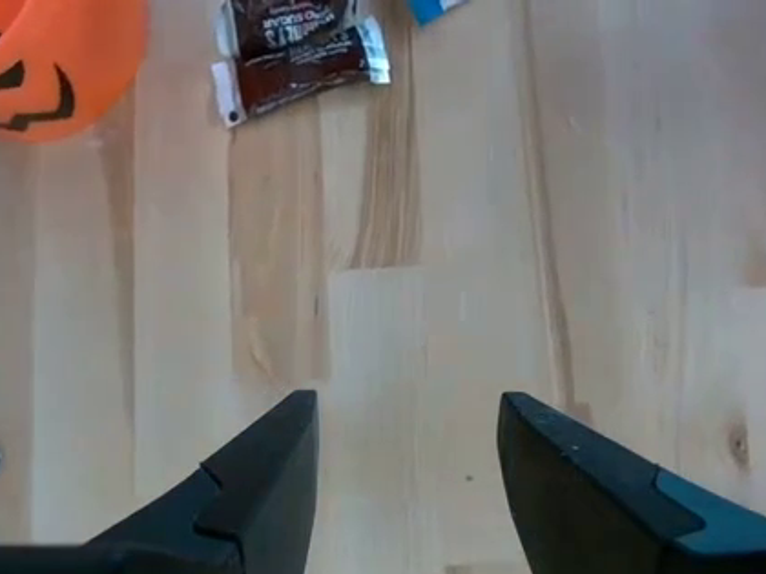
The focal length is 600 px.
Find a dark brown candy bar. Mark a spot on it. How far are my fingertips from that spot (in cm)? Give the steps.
Where the fingertips would meet: pixel (424, 425), depth ≈ 10.9 cm
Dark brown candy bar: pixel (267, 81), depth ≈ 26.7 cm
Forward = object depth - fingertip depth = 26.7 - 10.9 = 15.8 cm
Right of the fingertips ≈ -5.5 cm
Down from the fingertips ≈ -12.8 cm
Distance = √(forward² + right² + down²) = √(15.8² + (-5.5)² + (-12.8)²) = 21.1 cm
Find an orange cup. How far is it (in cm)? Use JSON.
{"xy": [28, 73], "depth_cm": 22.0}
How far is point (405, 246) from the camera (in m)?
0.264
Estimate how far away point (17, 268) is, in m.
0.269
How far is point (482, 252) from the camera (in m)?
0.263
